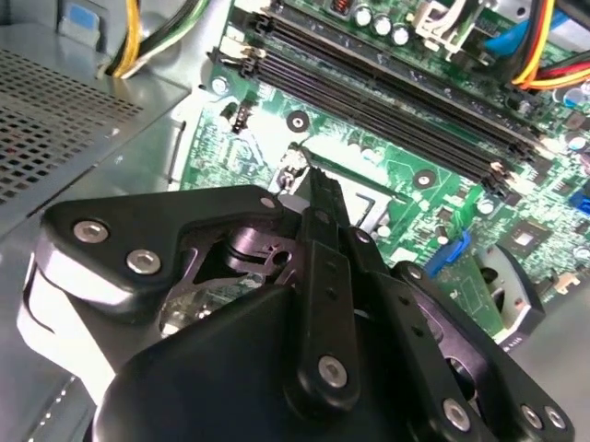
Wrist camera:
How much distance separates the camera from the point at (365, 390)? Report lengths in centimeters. 7.2 cm
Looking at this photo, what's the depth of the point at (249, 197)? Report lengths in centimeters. 11.2 cm
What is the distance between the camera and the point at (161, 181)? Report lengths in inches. 8.5 in
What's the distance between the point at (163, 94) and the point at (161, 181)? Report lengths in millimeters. 55 mm
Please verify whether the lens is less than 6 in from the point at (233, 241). yes
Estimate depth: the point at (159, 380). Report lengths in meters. 0.056 m
